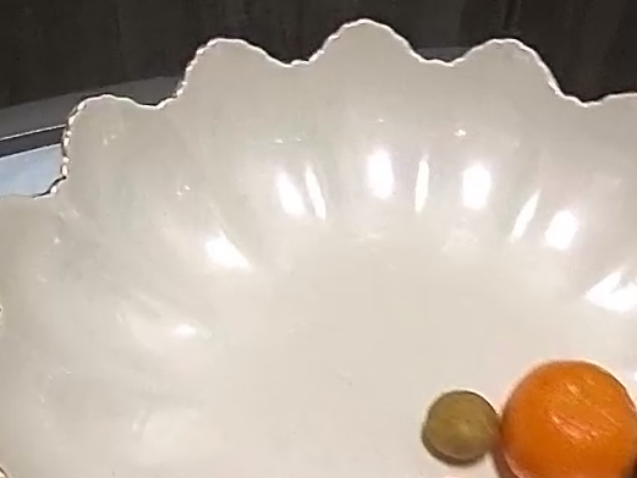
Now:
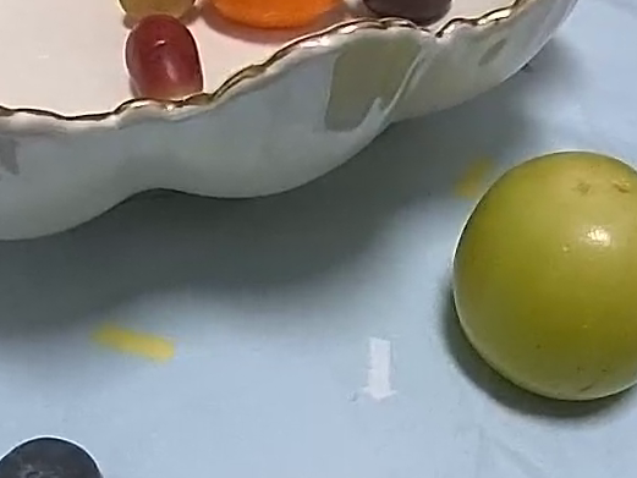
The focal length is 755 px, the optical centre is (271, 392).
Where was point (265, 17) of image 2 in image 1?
out of view
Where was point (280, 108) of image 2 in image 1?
out of view
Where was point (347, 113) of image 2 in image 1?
out of view
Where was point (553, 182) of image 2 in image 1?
out of view
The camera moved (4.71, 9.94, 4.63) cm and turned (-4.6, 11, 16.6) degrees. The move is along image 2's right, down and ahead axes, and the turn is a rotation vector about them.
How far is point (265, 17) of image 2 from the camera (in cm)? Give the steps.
Match in image 1: out of view, so can't triangulate
Depth by eye ≈ 19.5 cm
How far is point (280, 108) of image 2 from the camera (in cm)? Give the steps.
Match in image 1: out of view, so can't triangulate
Depth by eye ≈ 11.0 cm
